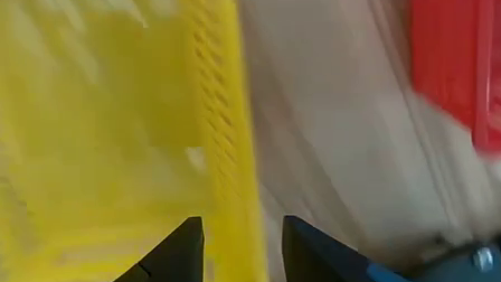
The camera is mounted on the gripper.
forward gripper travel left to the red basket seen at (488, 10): 2.8 cm.
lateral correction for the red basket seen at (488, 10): Right.
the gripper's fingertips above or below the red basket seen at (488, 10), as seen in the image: Below.
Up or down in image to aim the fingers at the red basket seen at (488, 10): Up.
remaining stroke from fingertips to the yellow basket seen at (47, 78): 6.5 cm.
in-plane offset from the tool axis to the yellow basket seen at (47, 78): 8.2 cm to the left / 3.8 cm up.
